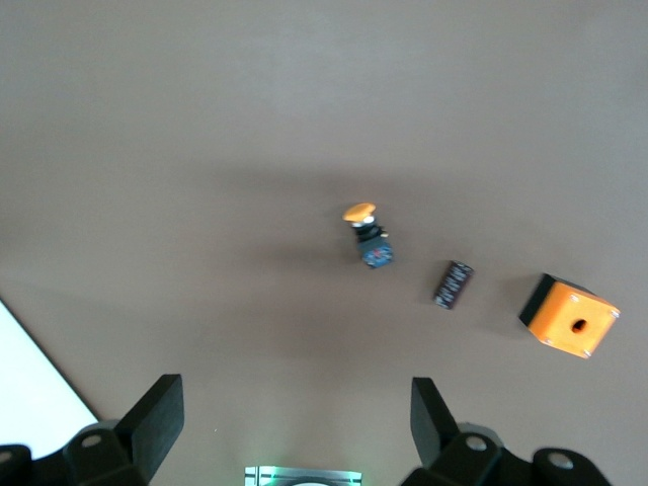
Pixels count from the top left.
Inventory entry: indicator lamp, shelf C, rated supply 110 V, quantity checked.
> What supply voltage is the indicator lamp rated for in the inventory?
The indicator lamp is rated for 110 V.
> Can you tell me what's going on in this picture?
A black two-fingered gripper is facing a plain greyish surface with a few small objects on it, including one with a yellow cap and an orange and black box.
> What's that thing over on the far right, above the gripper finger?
An orange and black box with a dark hole
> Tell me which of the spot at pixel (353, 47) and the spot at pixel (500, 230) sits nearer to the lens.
The spot at pixel (353, 47).
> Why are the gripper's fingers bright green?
They aren't green; the gripper's fingers are black.
